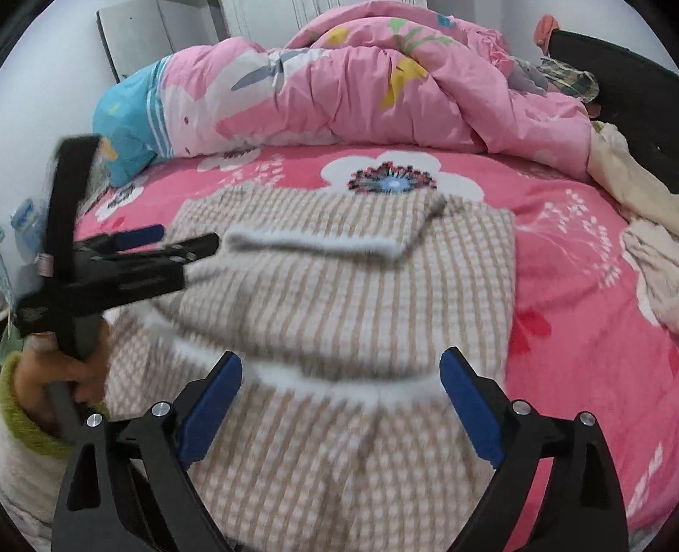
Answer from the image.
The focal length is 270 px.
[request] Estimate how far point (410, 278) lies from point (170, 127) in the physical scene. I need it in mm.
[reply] 681 millimetres
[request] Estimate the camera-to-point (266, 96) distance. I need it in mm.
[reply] 407 millimetres
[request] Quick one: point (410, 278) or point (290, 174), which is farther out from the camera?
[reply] Point (290, 174)
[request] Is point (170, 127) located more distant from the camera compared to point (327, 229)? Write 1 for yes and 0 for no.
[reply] 1
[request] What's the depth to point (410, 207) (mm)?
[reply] 264 millimetres
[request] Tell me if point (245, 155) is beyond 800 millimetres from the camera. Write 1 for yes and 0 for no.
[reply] 0
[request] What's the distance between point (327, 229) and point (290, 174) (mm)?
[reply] 242 millimetres
